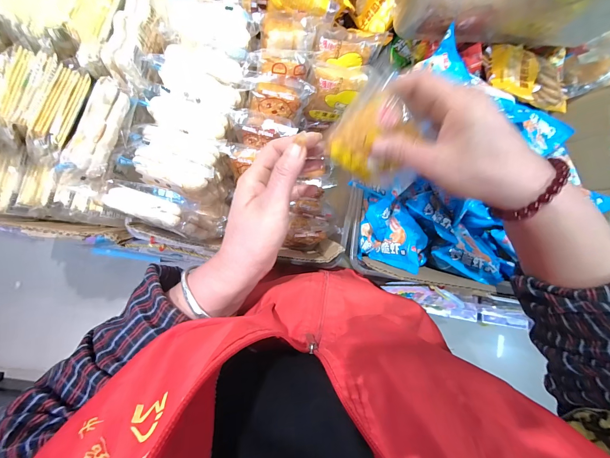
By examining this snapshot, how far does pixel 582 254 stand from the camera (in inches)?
8.08

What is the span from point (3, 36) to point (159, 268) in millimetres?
300

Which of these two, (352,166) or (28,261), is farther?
(28,261)

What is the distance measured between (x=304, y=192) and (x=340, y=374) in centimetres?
19.7

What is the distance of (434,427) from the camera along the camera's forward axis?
0.495 feet

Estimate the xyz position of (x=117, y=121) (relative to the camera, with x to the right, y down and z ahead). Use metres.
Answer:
(-0.195, -0.112, 0.291)

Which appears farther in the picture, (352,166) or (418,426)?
(352,166)

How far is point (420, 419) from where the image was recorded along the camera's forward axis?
153 mm

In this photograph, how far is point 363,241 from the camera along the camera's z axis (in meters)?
0.390

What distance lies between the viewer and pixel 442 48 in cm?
33.3

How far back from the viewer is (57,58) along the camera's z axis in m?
0.290

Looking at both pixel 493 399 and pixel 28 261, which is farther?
pixel 28 261

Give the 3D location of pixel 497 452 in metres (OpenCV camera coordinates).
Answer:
(0.102, 0.118, 0.148)

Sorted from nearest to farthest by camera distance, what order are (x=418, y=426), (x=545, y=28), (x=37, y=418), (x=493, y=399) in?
1. (x=418, y=426)
2. (x=493, y=399)
3. (x=37, y=418)
4. (x=545, y=28)

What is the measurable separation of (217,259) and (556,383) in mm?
345

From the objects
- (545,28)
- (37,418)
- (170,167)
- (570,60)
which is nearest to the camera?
(37,418)

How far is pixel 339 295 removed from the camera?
0.293 metres

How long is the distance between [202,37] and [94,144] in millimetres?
181

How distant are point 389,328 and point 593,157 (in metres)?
0.411

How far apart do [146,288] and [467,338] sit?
1488mm

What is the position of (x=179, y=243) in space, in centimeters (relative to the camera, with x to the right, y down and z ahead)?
(-16.2, 1.9, 36.1)

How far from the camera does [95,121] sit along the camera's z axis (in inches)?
11.06

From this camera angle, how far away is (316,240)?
0.426 m
